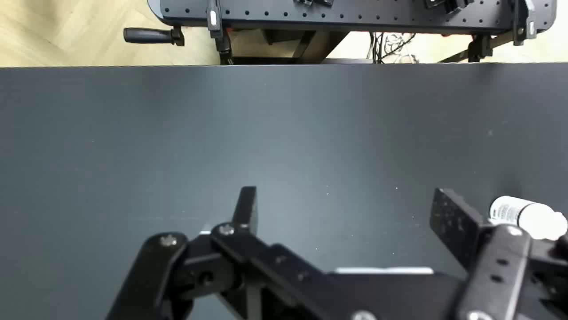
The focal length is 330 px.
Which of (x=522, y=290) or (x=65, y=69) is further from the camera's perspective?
(x=65, y=69)

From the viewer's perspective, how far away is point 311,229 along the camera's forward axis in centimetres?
54.8

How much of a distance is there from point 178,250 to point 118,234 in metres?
0.48

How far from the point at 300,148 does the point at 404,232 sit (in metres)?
0.24

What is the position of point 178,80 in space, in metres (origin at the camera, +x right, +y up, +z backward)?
(-0.168, 0.126, -0.508)

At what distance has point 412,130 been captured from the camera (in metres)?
0.55

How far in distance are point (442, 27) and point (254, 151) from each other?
39.6cm

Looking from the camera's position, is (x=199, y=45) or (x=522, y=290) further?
(x=199, y=45)

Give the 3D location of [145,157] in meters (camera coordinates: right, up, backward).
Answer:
(-0.221, 0.006, -0.511)

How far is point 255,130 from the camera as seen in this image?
525 mm

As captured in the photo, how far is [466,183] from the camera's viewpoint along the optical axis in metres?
0.57

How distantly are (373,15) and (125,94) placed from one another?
0.42 m

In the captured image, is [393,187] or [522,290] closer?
[522,290]

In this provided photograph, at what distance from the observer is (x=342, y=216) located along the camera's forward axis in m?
0.55

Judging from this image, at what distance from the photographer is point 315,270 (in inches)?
3.48

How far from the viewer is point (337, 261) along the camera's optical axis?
55.8 centimetres

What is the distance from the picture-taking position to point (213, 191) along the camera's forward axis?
1.725 feet
